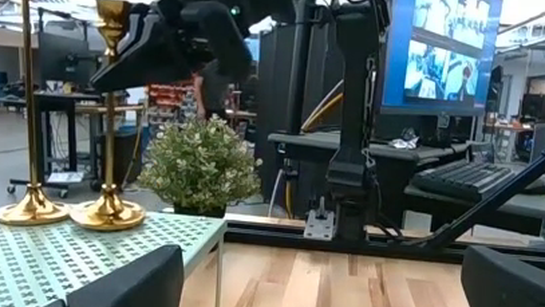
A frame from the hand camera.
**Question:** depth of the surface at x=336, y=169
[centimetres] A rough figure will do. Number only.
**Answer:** 70

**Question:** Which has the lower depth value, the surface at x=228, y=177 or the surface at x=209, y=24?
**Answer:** surface at x=209, y=24

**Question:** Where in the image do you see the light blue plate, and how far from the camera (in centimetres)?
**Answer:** no light blue plate visible

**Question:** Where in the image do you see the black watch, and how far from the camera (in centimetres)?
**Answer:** black watch not visible

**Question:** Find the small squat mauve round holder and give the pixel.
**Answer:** not visible

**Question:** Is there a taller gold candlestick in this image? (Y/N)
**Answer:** Y

